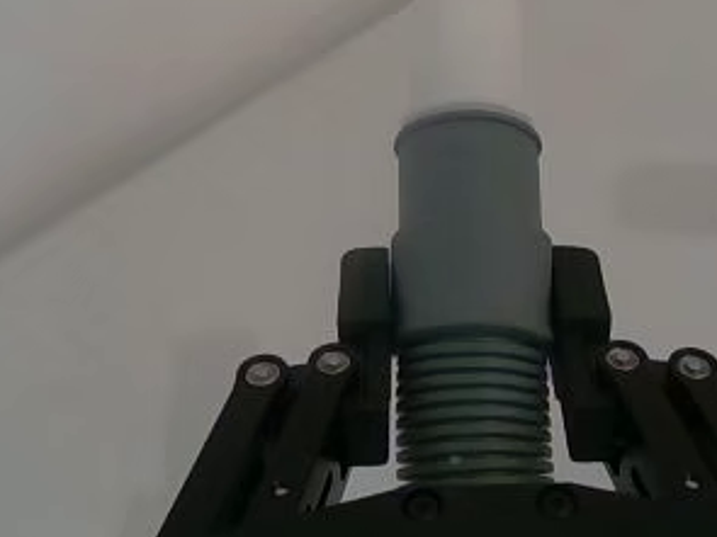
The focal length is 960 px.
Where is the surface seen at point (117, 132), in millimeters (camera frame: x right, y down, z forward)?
(-89, -51, 359)

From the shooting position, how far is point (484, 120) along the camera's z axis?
0.160m

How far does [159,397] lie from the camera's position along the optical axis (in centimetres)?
29.5

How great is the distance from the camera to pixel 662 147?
0.338 metres

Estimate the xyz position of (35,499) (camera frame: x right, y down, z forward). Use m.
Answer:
(-0.089, 0.063, 0.279)

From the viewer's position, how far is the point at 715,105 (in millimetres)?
347

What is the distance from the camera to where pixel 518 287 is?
0.150 metres

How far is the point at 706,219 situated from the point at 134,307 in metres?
0.191

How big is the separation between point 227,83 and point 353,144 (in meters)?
0.067

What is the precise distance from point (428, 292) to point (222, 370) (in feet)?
0.523

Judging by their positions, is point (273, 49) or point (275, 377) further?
point (273, 49)

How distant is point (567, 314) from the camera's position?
150 mm

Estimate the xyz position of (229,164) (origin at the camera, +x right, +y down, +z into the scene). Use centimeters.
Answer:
(-4.6, -3.9, 35.1)

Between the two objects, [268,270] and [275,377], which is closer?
[275,377]

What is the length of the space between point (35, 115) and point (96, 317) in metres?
0.077

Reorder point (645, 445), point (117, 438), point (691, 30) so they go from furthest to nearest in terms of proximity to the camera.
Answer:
point (691, 30) → point (117, 438) → point (645, 445)

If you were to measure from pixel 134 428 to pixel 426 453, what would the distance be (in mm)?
163

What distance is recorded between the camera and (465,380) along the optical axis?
0.479 ft

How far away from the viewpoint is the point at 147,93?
1.184 feet

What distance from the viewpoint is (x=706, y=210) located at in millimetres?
319

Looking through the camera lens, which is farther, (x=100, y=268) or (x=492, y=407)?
(x=100, y=268)

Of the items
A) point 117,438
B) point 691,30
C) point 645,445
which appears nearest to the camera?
point 645,445

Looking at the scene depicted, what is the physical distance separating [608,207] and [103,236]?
174mm
